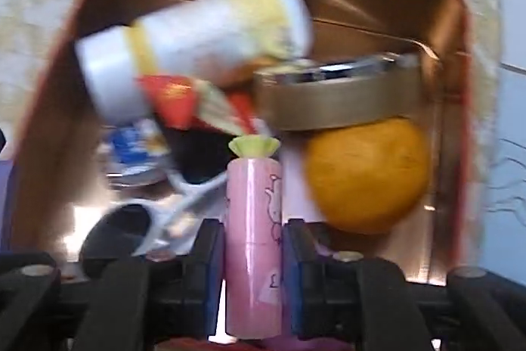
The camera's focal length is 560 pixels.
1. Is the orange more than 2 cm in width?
Yes.
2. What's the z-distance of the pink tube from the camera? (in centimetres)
Approx. 14.1 cm.
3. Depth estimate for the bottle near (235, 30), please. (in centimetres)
Approx. 25.2 cm.
